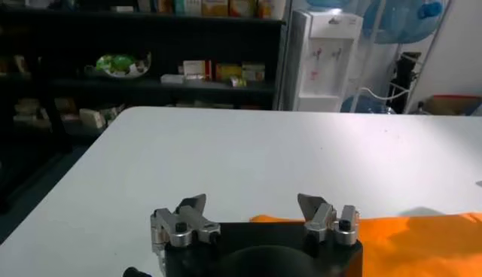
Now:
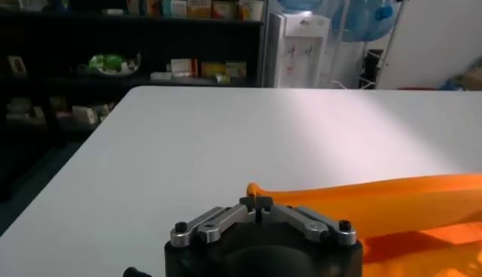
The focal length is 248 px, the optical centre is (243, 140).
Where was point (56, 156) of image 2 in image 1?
[60, 163]
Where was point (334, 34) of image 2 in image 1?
[366, 35]
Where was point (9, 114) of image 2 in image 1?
[16, 115]
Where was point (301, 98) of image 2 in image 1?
[349, 128]
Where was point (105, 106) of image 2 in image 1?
[113, 109]
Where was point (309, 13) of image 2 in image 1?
[340, 11]
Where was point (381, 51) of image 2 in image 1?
[418, 54]
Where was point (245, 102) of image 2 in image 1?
[272, 135]
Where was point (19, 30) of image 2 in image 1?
[22, 29]
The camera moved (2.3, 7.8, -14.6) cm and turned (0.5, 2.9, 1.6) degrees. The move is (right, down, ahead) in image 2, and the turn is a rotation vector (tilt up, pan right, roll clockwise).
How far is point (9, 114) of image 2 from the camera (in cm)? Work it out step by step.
Match in image 1: (16, 115)
Lens distortion: small
With the camera's turn undone = (16, 115) rotated by (-0.5, -2.9, -1.6) degrees = (-9, 123)
Parallax in x = -9 - 9 = -18 px
Pixels from centre = -9 - 243 = -252 px
Depth = (focal length * move right - pixels from centre * move ahead) / parallax = (248 * 2.3 - (-252) * (-14.6)) / (-18) = (570.4 - 3679.2) / (-18) = -3108.8 / (-18) = 172.7 cm
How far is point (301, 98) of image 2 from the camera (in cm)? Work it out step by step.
Match in image 1: (349, 128)
Lens distortion: small
With the camera's turn undone = (349, 128) rotated by (-0.5, -2.9, -1.6) degrees = (334, 128)
Parallax in x = 334 - 301 = 33 px
Pixels from centre = 334 - 243 = 91 px
Depth = (focal length * move right - pixels from centre * move ahead) / parallax = (248 * 2.3 - 91 * (-14.6)) / 33 = (570.4 - (-1328.6)) / 33 = 1899 / 33 = 57.5 cm
